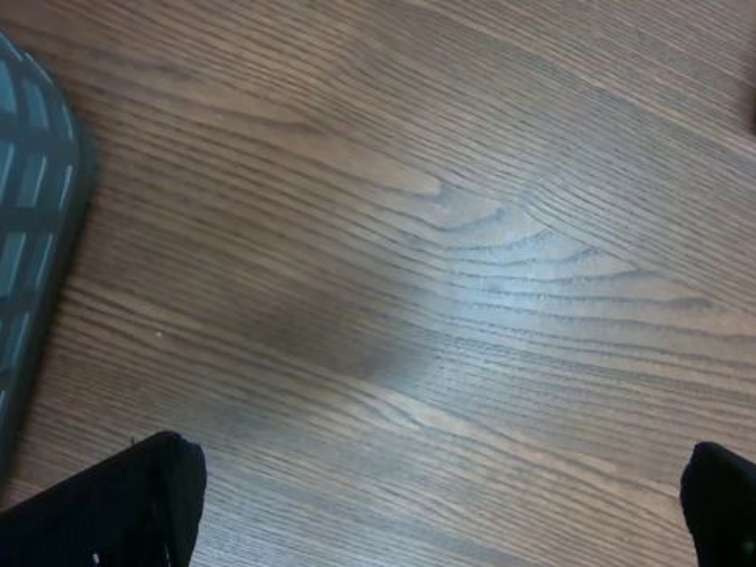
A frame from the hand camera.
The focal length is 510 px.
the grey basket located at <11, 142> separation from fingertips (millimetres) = 194
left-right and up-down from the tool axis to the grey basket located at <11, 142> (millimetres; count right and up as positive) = (-152, 39)
